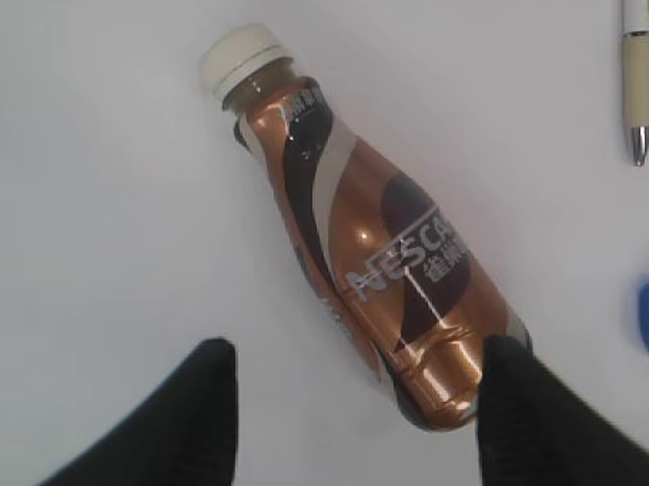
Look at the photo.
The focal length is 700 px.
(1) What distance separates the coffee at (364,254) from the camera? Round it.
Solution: 24 centimeters.
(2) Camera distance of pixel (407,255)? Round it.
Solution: 24 centimeters.
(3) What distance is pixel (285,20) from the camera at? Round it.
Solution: 29 centimeters.
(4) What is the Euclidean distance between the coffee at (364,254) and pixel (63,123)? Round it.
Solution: 14 centimeters.
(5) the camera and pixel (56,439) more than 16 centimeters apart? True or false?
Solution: True.
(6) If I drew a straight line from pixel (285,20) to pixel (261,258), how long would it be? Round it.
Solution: 10 centimeters.
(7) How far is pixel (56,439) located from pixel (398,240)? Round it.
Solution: 17 centimeters.
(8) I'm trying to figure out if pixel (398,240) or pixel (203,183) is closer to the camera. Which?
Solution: Pixel (398,240).
